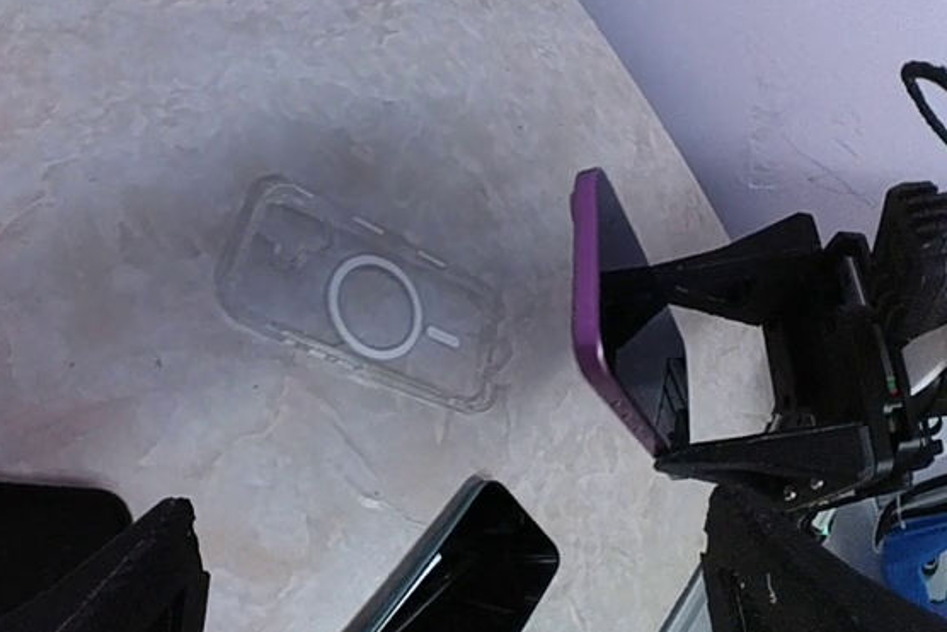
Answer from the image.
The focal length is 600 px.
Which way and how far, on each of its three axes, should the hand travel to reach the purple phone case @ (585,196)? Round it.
Right: 2 in, up: 1 in, forward: 4 in
